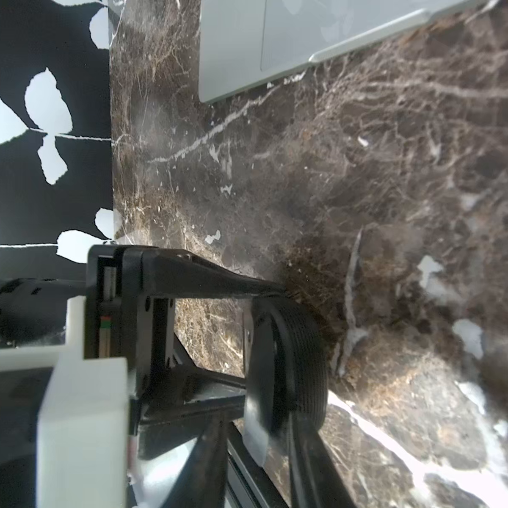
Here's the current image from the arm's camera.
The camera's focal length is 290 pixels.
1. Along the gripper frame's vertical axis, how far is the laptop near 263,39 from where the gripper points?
Up by 12.3 cm.
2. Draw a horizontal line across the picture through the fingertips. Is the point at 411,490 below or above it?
Below.
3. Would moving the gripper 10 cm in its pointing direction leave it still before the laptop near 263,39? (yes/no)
Yes.
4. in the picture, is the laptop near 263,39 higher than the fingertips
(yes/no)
Yes.
